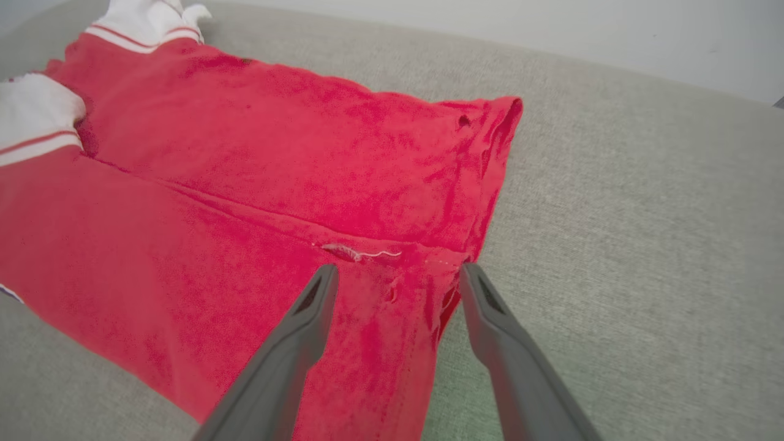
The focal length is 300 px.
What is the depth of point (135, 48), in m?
0.253
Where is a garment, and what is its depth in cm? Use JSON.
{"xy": [260, 172], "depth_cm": 19.3}
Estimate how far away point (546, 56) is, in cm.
24.8
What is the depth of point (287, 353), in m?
0.071
